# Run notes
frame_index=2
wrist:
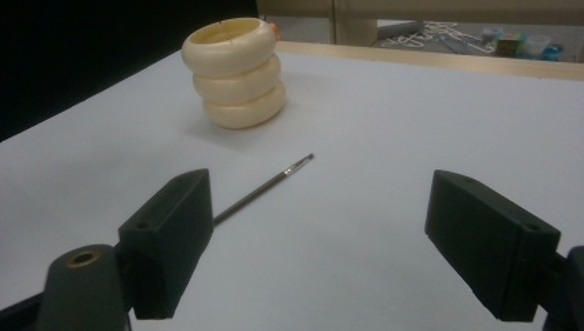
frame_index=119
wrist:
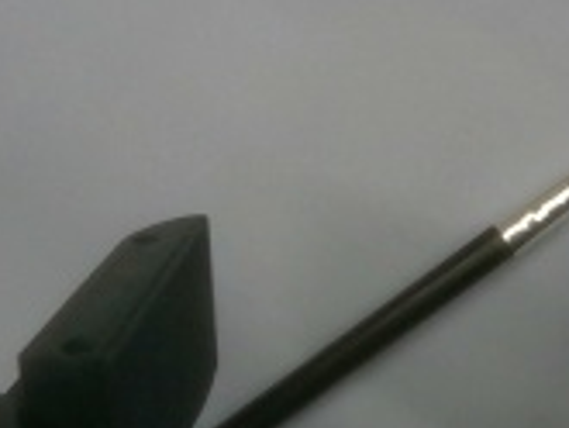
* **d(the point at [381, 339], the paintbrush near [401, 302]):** 0.007 m
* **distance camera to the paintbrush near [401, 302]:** 0.121 m
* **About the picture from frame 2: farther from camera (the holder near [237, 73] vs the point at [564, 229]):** the holder near [237, 73]
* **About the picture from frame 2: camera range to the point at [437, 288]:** 0.184 m
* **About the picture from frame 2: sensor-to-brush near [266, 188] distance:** 0.272 m
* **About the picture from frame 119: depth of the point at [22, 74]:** 0.139 m
